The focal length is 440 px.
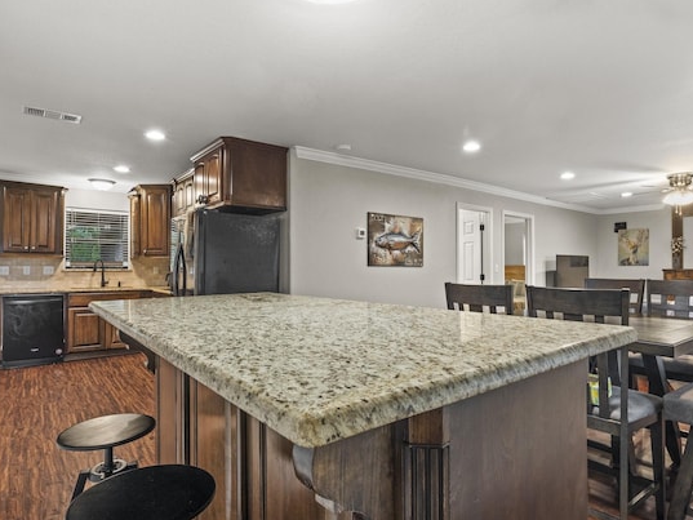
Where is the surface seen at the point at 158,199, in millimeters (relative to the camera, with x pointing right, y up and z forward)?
(-2517, 811, 5847)

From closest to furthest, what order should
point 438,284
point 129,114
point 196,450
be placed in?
point 196,450 < point 129,114 < point 438,284

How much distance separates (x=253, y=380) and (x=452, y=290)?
2081 mm

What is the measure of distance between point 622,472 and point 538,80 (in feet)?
6.95

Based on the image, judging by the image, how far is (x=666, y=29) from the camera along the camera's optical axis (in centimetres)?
204

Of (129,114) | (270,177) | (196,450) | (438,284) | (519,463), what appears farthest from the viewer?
(438,284)

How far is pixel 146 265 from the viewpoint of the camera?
252 inches

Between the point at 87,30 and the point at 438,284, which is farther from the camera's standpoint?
the point at 438,284

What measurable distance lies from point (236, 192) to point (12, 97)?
1.59 meters

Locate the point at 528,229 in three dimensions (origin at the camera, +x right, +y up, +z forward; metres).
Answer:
(2.87, 0.49, 6.86)

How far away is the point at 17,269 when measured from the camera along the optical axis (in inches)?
218

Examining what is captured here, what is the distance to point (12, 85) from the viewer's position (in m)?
2.69

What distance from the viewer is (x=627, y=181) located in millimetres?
5636

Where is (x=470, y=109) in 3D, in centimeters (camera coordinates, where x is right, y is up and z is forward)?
(88, 107, 308)

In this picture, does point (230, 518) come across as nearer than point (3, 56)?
Yes

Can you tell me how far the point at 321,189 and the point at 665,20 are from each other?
2.85m

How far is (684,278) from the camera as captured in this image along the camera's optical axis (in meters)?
7.23

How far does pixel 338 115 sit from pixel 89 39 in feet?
5.26

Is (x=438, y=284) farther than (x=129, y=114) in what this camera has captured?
Yes

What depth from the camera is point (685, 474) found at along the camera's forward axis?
1.67 metres

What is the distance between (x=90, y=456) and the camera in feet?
8.85

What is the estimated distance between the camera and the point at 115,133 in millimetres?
3614

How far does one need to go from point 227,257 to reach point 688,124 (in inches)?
153
